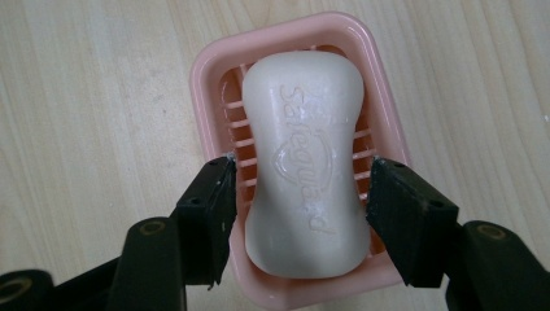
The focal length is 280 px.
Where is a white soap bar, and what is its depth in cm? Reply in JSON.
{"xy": [308, 237], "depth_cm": 10.3}
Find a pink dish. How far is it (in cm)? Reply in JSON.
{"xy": [328, 31], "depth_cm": 12.1}
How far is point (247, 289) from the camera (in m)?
0.116
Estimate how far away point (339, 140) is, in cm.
10.5
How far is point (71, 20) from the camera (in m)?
0.161
